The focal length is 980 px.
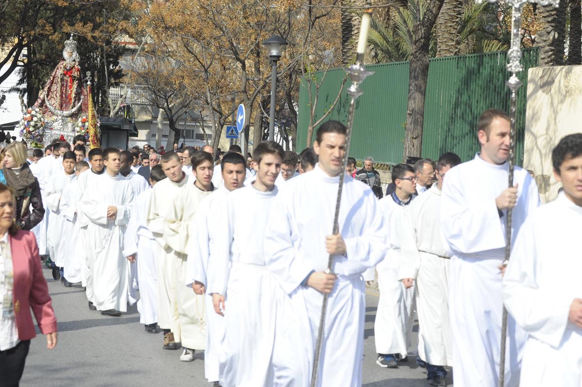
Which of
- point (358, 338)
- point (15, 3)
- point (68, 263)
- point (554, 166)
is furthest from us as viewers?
point (15, 3)

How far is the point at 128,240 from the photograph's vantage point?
11.3 metres

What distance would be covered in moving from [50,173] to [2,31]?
70.4ft

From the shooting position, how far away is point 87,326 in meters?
10.5

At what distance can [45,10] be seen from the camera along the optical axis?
37422mm

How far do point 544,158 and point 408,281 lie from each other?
764 centimetres

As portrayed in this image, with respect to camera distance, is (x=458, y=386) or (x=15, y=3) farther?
(x=15, y=3)

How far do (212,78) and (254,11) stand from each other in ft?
27.8

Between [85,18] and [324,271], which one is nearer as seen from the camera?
[324,271]

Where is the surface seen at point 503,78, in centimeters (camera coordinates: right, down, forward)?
(380, -207, 1747)

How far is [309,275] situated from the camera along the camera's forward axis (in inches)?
227

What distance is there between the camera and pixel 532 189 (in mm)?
6123

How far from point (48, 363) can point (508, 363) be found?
14.0 ft

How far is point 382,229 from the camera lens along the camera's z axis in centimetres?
594

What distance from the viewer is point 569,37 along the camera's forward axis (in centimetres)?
2655

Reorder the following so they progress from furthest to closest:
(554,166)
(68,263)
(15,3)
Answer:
(15,3), (68,263), (554,166)

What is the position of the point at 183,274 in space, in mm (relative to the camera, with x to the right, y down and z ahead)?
(-1009, 764, 9297)

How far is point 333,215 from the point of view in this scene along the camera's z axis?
5.83 meters

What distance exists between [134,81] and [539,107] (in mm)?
39074

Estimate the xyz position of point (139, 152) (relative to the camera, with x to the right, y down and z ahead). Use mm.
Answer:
(-3726, -1010, 24372)

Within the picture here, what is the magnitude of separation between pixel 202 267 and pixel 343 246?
85.6 inches

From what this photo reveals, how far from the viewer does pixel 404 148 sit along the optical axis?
18478mm

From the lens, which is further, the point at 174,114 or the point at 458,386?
the point at 174,114
